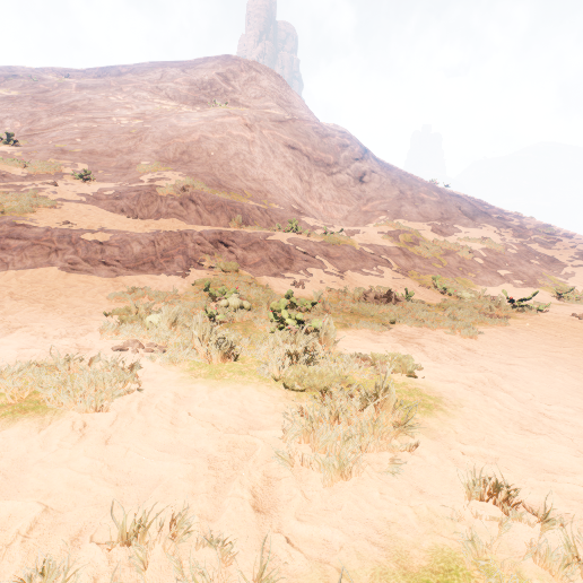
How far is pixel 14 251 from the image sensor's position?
8.66 meters

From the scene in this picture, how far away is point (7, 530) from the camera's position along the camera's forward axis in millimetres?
1733

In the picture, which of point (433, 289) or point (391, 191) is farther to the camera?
point (391, 191)

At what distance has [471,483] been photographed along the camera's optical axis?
2.01 meters

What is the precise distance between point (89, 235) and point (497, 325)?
9879 mm

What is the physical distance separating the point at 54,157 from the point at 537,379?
60.7ft

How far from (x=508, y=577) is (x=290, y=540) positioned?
0.93 m

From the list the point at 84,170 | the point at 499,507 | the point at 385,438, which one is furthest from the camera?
the point at 84,170

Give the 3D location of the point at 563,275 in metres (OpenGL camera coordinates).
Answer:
(12.85, 0.81, -16.31)

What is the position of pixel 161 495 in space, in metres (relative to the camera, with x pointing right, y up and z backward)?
(-0.66, -1.04, -1.96)

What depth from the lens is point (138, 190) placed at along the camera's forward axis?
12861 mm

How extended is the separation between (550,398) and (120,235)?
9.83 m

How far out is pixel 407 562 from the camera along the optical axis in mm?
1591

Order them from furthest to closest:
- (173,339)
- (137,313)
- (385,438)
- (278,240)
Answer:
(278,240)
(137,313)
(173,339)
(385,438)

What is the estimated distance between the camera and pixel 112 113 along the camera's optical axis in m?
22.5

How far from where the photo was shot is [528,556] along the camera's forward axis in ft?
5.11

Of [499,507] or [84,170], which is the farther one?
[84,170]

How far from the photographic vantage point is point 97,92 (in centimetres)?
2706

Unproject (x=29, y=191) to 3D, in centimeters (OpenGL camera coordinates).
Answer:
(-816, 318, -1169)

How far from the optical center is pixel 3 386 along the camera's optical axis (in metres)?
3.12

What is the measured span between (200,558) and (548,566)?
4.94 feet

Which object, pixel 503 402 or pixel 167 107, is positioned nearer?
pixel 503 402

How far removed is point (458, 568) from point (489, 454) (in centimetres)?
115
